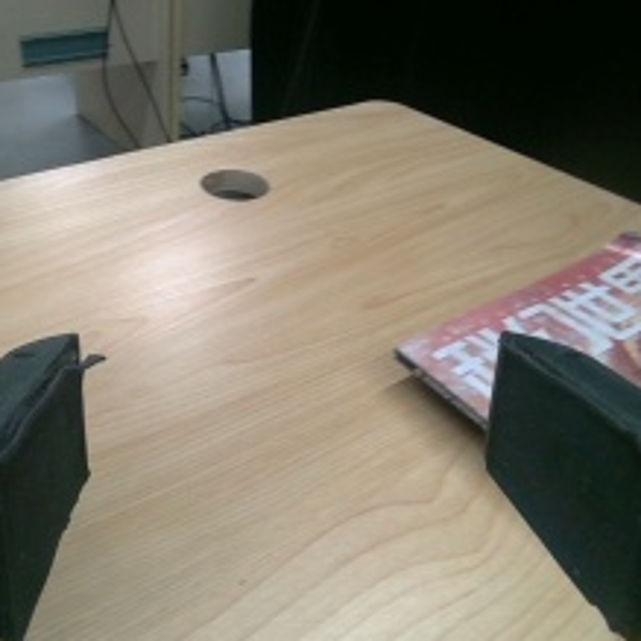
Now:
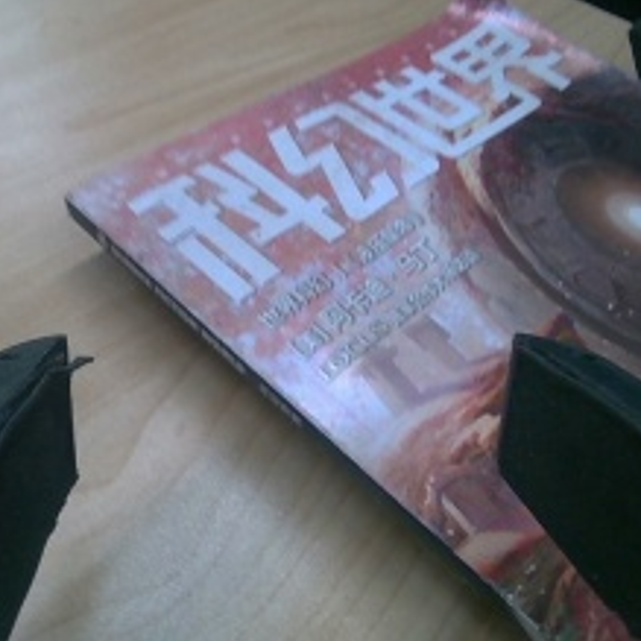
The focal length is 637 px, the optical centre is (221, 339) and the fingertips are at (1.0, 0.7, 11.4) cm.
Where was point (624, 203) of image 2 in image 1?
out of view
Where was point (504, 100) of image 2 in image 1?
out of view
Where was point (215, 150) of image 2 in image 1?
[474, 327]
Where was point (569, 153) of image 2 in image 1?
out of view
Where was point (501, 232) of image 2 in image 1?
out of view
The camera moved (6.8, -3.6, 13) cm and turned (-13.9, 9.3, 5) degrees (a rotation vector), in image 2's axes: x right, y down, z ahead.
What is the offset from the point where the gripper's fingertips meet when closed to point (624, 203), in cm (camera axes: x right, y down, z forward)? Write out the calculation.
Same point in image 1: out of view, so can't triangulate
Estimated depth: about 18.1 cm
Right of the camera: about 11.6 cm
Down from the camera: about -3.9 cm
From the fingertips = (right, down, depth) - fingertips = (11.6, -3.9, 18.1) - (1.0, 0.7, 11.4) = (10.6, -4.6, 6.7) cm
Between the fingers? no
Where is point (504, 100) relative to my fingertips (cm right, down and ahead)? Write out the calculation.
Same point in image 1: out of view, so can't triangulate
Estimated depth: about 20.7 cm
Right of the camera = (x - centre x) * depth / focal length = (504 - 221) * 20.7 / 637 = 9.2 cm
Down from the camera = (y - centre y) * depth / focal length = (100 - 339) * 20.7 / 637 = -7.8 cm
From the fingertips = (right, down, depth) - fingertips = (9.2, -7.8, 20.7) - (1.0, 0.7, 11.4) = (8.2, -8.5, 9.3) cm
Between the fingers? no
